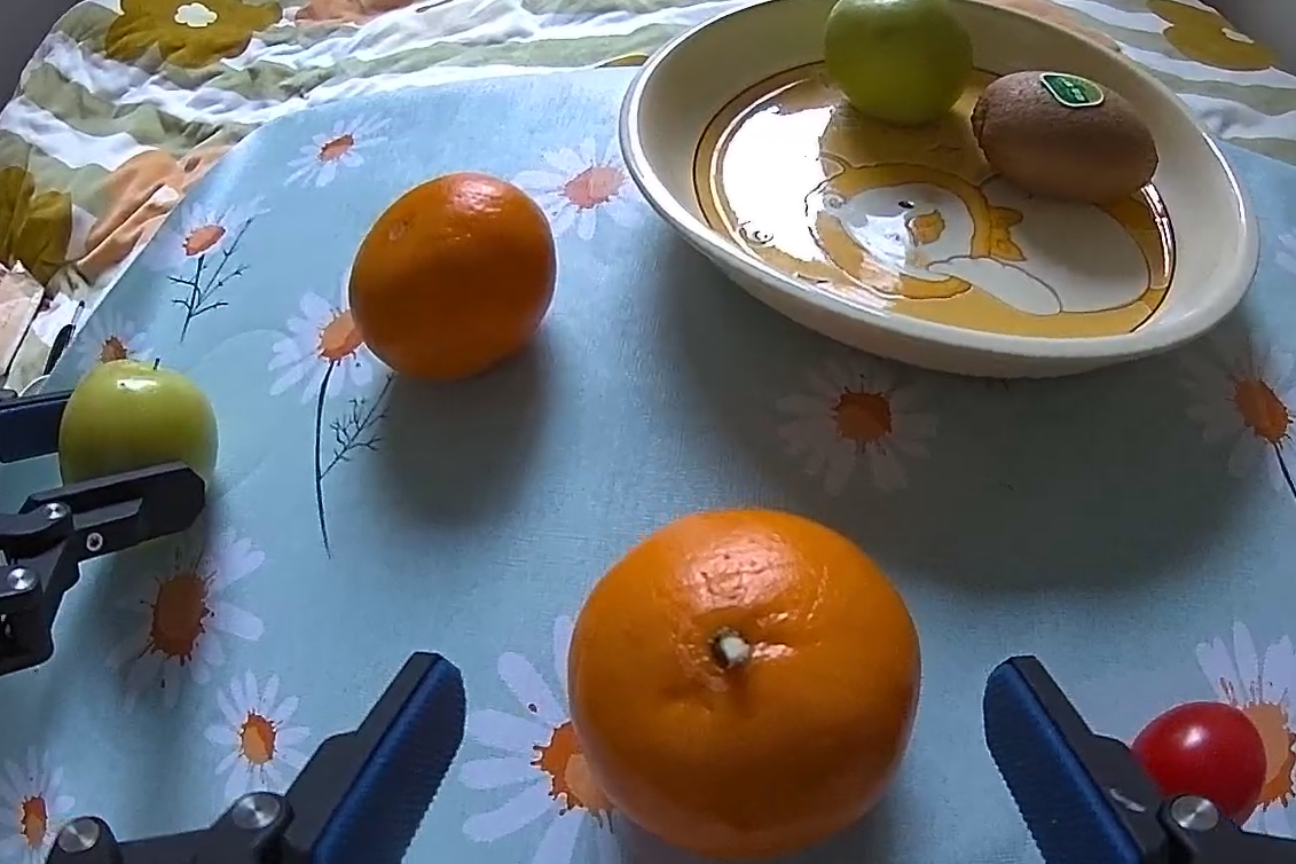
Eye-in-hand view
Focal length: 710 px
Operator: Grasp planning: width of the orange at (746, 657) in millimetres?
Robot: 55
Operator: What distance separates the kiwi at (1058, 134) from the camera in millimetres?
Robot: 174
